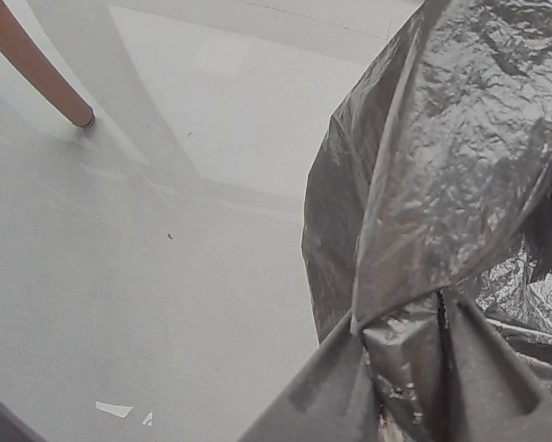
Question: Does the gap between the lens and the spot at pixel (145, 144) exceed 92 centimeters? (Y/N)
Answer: N.

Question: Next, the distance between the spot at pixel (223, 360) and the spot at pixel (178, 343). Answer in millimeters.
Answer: About 46 millimeters.

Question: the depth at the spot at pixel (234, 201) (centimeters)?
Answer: About 36.6 centimeters.

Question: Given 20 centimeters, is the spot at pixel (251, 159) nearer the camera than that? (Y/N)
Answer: N.

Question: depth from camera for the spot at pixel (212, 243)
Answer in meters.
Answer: About 0.358 meters.

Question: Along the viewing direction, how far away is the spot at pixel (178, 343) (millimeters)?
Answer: About 340 millimeters.

